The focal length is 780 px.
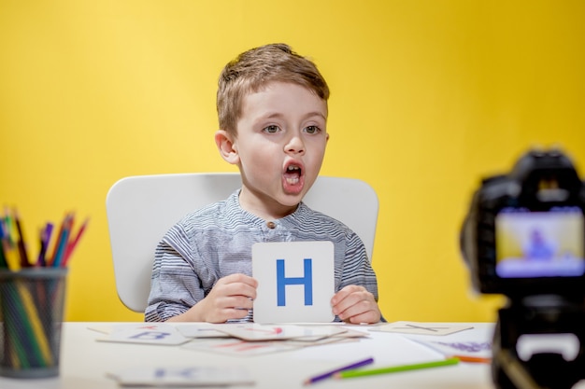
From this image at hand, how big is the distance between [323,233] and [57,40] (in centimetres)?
147

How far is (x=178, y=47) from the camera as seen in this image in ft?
8.87

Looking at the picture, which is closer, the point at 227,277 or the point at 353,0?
the point at 227,277

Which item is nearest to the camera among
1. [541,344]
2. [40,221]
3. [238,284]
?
[541,344]

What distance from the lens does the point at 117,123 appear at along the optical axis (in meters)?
2.68

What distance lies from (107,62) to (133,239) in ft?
4.05

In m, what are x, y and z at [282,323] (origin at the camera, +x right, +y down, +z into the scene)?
(-0.02, 0.20, 1.23)

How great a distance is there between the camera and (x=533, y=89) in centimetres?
283

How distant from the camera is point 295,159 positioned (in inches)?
64.6

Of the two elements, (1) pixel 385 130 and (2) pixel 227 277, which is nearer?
(2) pixel 227 277

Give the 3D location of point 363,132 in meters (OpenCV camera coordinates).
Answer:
(0.25, -0.22, 2.76)

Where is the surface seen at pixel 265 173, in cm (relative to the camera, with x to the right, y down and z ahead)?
(-6, -5, 167)

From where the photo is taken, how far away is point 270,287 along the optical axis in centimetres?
125

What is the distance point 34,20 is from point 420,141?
4.63 ft

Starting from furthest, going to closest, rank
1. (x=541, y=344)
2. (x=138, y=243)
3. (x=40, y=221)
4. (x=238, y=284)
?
(x=40, y=221) → (x=138, y=243) → (x=238, y=284) → (x=541, y=344)

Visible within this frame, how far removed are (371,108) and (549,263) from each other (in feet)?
7.08

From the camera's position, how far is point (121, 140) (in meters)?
2.68

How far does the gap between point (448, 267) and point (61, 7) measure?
1631 mm

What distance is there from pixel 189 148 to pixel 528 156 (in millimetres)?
2127

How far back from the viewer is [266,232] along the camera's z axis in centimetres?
165

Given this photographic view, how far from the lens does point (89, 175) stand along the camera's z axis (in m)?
2.65

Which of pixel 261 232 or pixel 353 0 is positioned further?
pixel 353 0

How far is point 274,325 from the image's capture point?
44.4 inches
